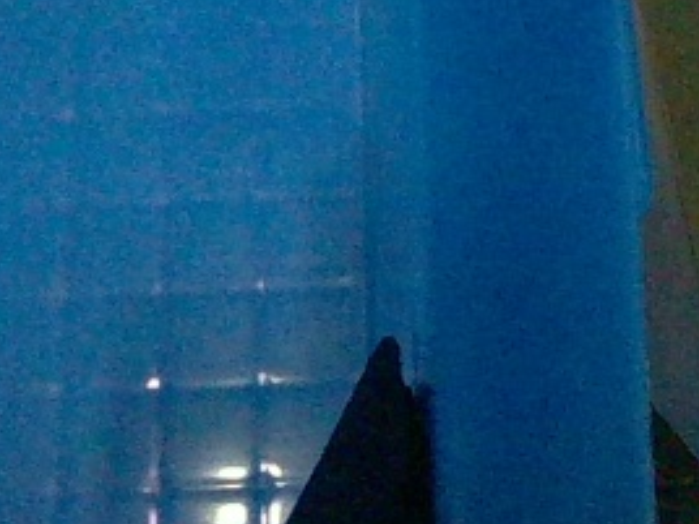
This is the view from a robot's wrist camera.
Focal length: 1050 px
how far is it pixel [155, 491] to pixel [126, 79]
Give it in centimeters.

9.2 centimetres

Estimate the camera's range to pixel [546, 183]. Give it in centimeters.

7.2 centimetres

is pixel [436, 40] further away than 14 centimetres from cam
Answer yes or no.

No

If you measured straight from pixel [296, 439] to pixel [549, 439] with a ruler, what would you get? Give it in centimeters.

15.2 centimetres

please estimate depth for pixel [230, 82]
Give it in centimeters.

24.0 centimetres

